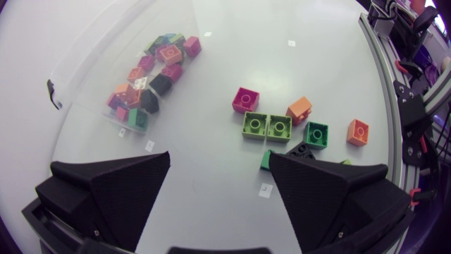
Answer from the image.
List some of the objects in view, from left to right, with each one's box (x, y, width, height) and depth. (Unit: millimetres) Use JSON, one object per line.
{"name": "clear plastic bin", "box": [51, 0, 151, 133], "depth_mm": 171}
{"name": "magenta toy block", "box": [106, 93, 16, 17], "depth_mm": 175}
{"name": "orange toy block", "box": [114, 83, 22, 19], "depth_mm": 189}
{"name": "magenta toy block", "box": [116, 107, 12, 14], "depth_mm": 198}
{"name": "magenta toy block", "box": [127, 67, 18, 16], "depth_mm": 200}
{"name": "orange toy block", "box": [127, 90, 15, 19], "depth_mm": 213}
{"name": "dark green toy block", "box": [128, 109, 19, 22], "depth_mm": 233}
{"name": "magenta toy block", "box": [137, 55, 17, 17], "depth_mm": 208}
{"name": "magenta toy block", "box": [160, 44, 23, 22], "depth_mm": 253}
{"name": "magenta toy block", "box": [161, 64, 22, 19], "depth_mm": 280}
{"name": "magenta toy block", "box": [183, 37, 19, 20], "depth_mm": 297}
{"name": "magenta toy block", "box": [232, 87, 27, 27], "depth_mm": 237}
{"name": "dark green toy block", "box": [260, 150, 14, 21], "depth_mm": 177}
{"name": "orange toy block", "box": [285, 97, 27, 29], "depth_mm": 194}
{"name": "black toy block", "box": [286, 142, 30, 17], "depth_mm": 185}
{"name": "dark green toy block", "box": [304, 121, 24, 29], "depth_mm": 192}

